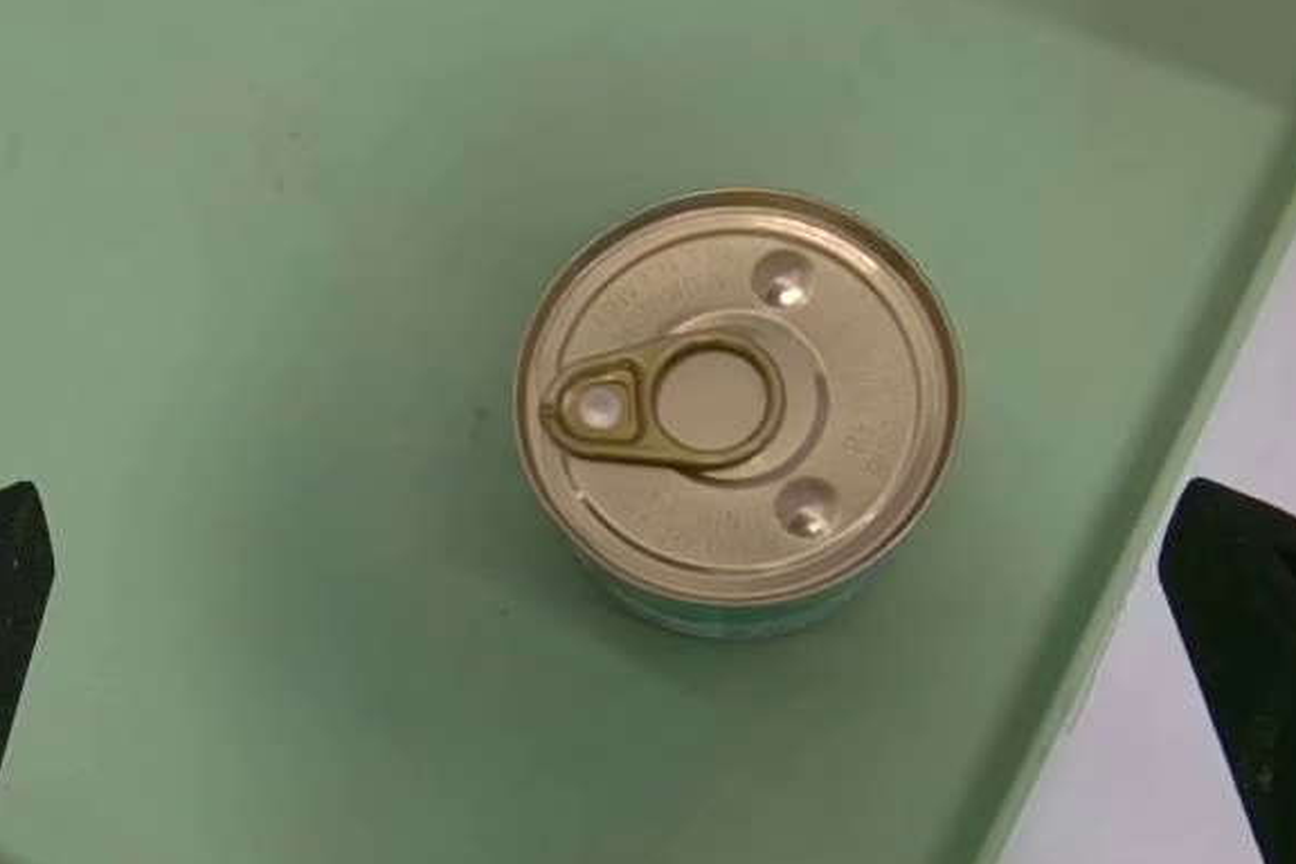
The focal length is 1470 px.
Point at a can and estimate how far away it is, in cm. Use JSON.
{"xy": [739, 376], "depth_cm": 22.0}
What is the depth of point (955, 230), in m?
0.255
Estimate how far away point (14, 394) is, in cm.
27.7
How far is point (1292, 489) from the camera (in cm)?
23.8
